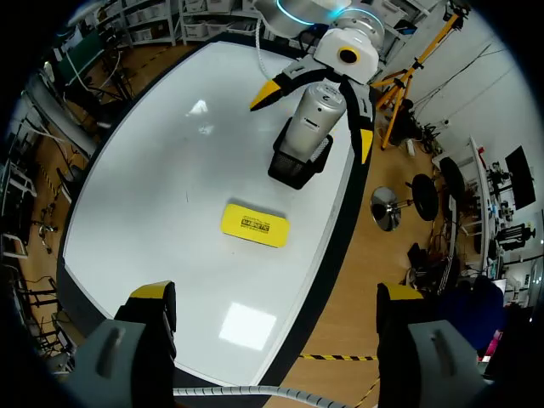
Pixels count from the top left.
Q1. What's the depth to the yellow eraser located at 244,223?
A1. The depth is 283 millimetres.

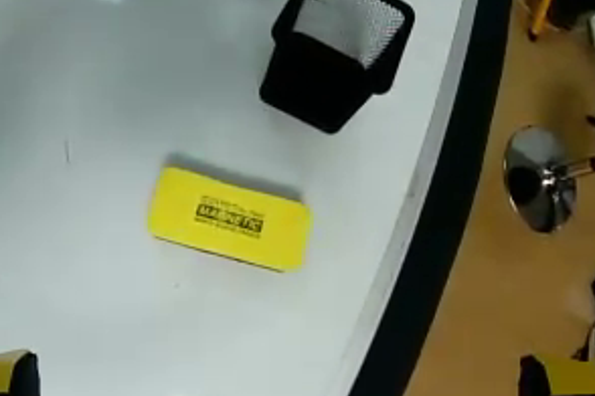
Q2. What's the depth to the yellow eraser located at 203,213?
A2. The depth is 283 millimetres.

